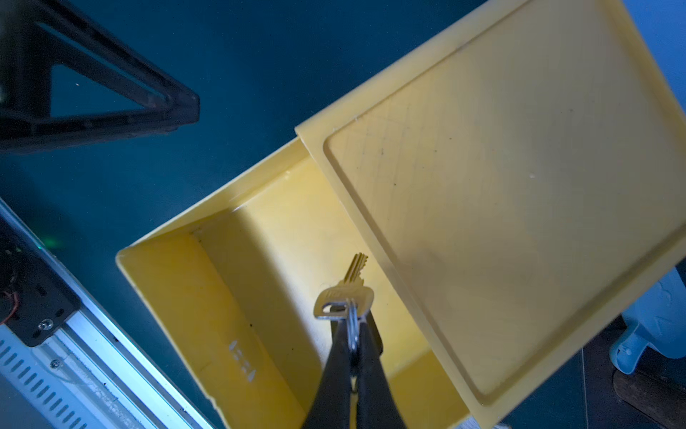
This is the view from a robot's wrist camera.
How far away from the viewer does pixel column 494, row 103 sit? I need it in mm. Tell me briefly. The range from the camera to pixel column 494, row 103 is 138 millimeters.
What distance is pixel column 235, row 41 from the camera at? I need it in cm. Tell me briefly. The range from the camera to pixel column 235, row 41 is 33.9 centimeters.
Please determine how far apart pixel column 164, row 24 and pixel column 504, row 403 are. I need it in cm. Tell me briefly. Pixel column 164, row 24 and pixel column 504, row 403 are 51.0 centimeters apart.
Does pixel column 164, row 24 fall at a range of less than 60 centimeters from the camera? Yes
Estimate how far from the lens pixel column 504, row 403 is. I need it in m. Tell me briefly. Looking through the camera, pixel column 504, row 403 is about 0.135 meters away.
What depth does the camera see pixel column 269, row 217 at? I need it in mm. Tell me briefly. The depth of pixel column 269, row 217 is 218 millimeters.
